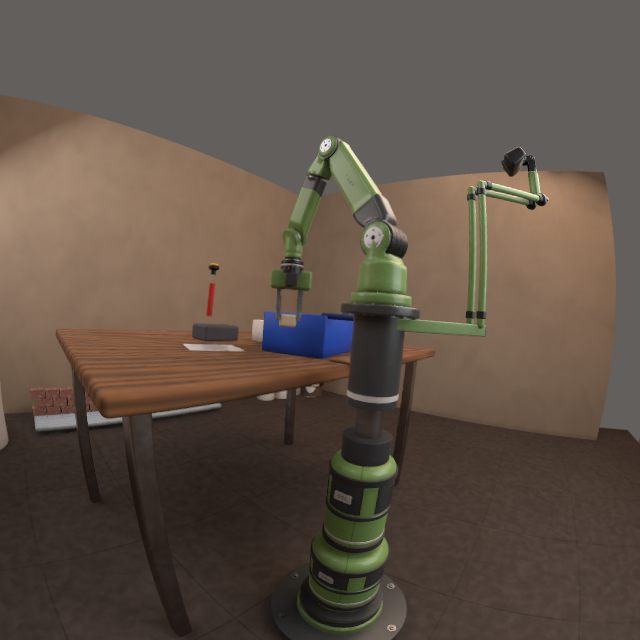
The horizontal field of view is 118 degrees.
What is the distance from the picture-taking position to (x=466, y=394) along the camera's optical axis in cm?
265.7

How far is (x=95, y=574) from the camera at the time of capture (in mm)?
584

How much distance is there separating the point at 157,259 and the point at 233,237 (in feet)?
2.956

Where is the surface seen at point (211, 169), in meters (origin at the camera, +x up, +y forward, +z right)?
(1.535, 2.776, -1.107)

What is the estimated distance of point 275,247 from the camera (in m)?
3.604

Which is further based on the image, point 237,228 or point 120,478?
point 237,228

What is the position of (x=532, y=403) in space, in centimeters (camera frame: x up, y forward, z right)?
(-74.9, 225.8, 190.5)

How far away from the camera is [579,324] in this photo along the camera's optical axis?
6.644 ft

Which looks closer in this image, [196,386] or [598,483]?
[196,386]

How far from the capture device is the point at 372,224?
62.3cm

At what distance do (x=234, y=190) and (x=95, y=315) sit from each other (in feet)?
6.238

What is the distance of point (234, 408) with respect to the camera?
2671 mm

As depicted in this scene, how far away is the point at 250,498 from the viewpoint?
4.291 ft

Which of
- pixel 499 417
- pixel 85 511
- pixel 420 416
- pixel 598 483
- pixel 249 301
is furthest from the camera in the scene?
pixel 249 301

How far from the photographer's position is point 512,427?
7.720ft

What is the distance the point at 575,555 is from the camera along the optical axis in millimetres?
703

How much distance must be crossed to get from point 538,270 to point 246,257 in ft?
9.647

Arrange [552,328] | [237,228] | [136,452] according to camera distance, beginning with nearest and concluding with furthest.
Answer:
1. [136,452]
2. [552,328]
3. [237,228]

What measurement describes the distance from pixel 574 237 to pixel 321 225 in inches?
113.34

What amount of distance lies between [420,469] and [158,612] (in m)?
1.616

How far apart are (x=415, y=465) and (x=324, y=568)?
1.367m

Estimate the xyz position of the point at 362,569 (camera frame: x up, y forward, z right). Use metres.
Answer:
(-0.593, 0.566, 0.101)

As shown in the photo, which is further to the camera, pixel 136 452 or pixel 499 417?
pixel 499 417
